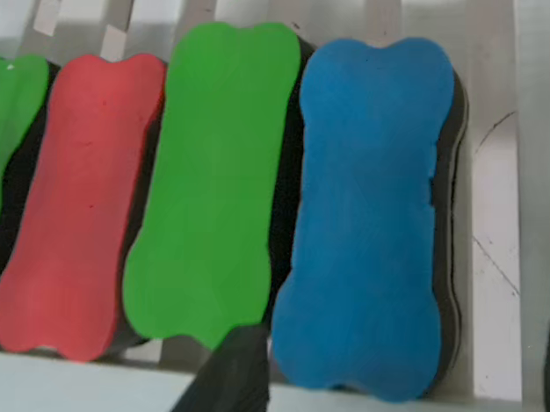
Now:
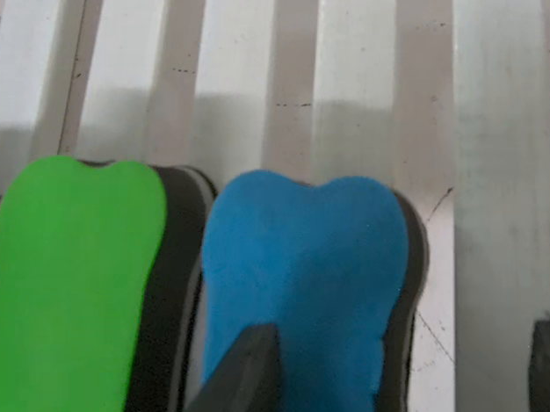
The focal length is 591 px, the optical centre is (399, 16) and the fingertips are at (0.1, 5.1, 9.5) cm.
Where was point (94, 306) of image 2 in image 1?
[249, 121]
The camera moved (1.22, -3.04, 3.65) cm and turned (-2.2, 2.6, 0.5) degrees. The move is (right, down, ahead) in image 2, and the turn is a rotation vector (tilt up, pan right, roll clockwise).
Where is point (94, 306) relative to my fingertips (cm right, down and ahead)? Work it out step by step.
Match in image 1: (249, 121)
Lens distortion: small
Without the rotation = (249, 121) rotated by (2.2, -2.6, -0.5) degrees = (222, 100)
Shift in y = 100 - 306 = -206 px
Pixels from centre = 100 - 16 = 84 px
Depth = (focal length * move down - pixels from centre * move ahead) / shift = (591 * (-3.04) - 84 * 3.65) / (-206) = (-1796.64 - 306.6) / (-206) = -2103.24 / (-206) = 10.2 cm
Right of the camera ~ -5.3 cm
Down from the camera ~ 4.7 cm
From the fingertips = (right, down, depth) - fingertips = (-5.3, 4.7, 10.2) - (0.1, 5.1, 9.5) = (-5.4, -0.4, 0.7) cm
Between the fingers? no
